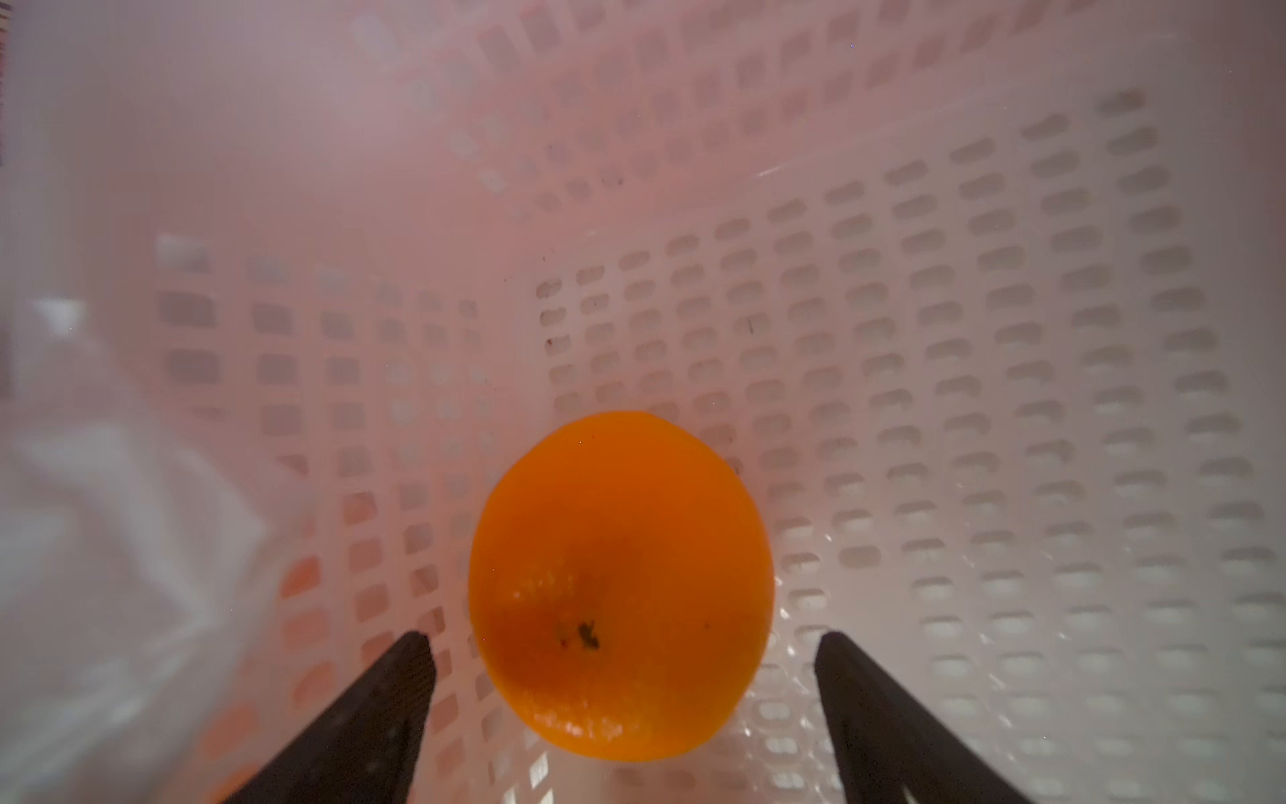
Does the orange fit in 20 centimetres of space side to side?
Yes
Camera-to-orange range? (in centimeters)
9.2
